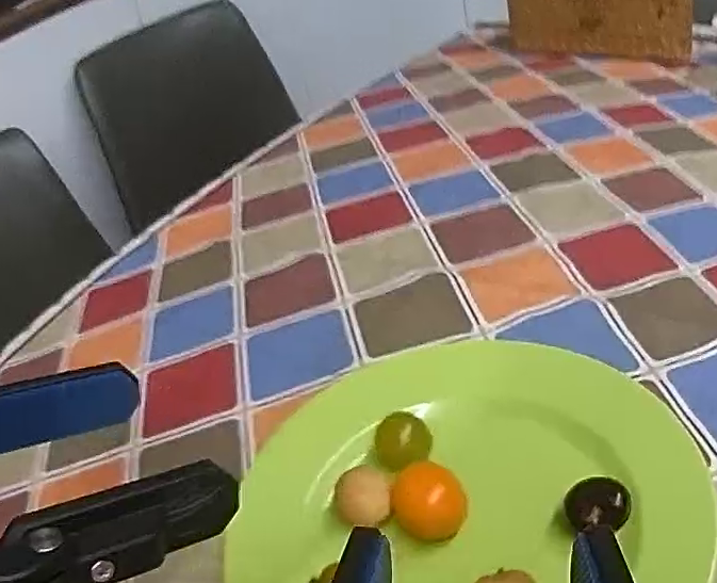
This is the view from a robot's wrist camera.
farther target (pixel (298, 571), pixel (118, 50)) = Pixel (118, 50)
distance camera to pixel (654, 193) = 49.5 cm
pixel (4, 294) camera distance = 82.9 cm
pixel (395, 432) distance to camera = 30.9 cm
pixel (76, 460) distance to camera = 39.0 cm
